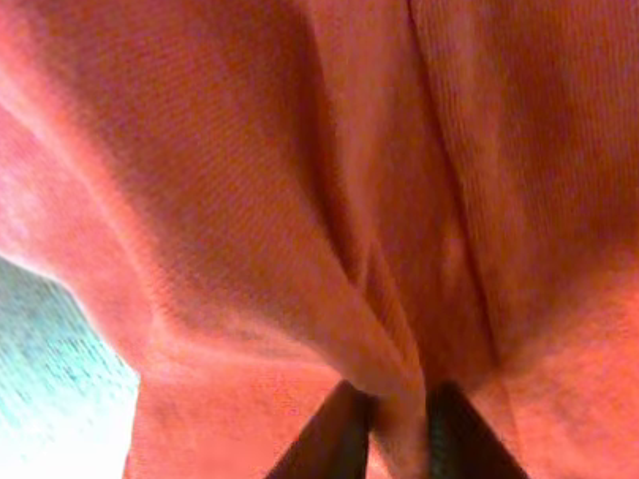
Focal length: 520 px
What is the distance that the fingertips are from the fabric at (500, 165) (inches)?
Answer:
Approximately 1.9 inches
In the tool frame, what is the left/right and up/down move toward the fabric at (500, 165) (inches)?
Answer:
Right 0.7 inches; up 1.7 inches
